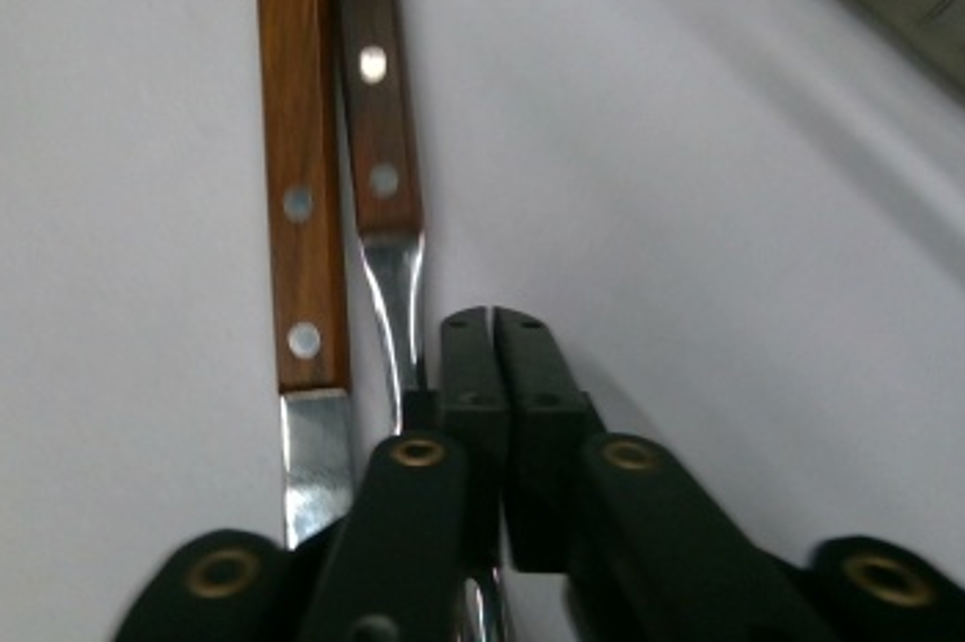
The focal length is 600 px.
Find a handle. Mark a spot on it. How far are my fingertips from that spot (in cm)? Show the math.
Where the fingertips would meet: pixel (474, 346), depth ≈ 11.2 cm
Handle: pixel (312, 337), depth ≈ 11.4 cm
Forward = object depth - fingertip depth = 11.4 - 11.2 = 0.2 cm
Right of the fingertips ≈ -3.0 cm
Down from the fingertips ≈ -0.2 cm
Straight-line distance = √(forward² + right² + down²) = √(0.2² + (-3.0)² + (-0.2)²) = 3.0 cm
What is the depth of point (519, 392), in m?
0.08
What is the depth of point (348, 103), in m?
0.13
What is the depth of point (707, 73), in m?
0.13
